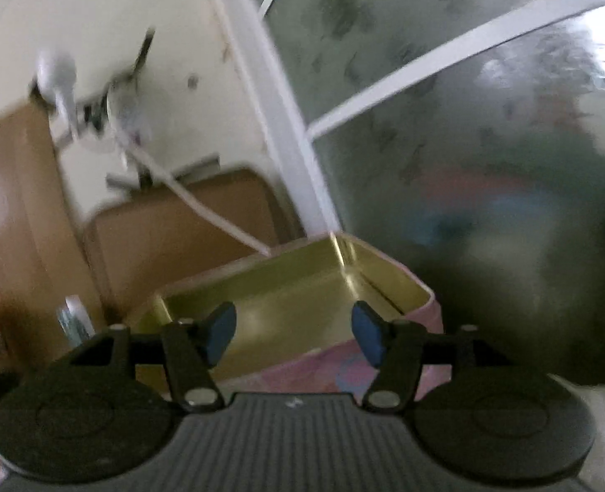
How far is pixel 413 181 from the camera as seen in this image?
340mm

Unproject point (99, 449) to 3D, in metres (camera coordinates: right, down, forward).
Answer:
(-0.034, 0.035, 0.036)

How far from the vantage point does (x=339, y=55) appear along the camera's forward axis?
32.6 centimetres

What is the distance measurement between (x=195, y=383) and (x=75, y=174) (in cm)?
52.1

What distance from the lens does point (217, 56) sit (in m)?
0.502

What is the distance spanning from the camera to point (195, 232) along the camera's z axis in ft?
1.539

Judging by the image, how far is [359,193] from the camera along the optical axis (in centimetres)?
41.1

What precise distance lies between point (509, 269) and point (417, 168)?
0.156 metres

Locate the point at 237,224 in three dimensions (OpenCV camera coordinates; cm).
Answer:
(-10.4, -3.4, 48.6)

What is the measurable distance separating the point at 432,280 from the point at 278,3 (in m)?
0.449

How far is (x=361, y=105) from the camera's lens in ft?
1.118

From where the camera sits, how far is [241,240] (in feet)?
1.603

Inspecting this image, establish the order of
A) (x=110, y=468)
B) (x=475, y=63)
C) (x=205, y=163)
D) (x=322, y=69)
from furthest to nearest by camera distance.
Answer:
(x=205, y=163)
(x=322, y=69)
(x=475, y=63)
(x=110, y=468)

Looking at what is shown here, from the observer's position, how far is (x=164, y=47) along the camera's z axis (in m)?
0.457

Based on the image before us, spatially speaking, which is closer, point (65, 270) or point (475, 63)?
point (475, 63)

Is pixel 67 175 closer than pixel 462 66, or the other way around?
pixel 462 66

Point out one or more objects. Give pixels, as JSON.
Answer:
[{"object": "tin", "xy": [287, 320]}]

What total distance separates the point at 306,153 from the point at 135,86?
314mm
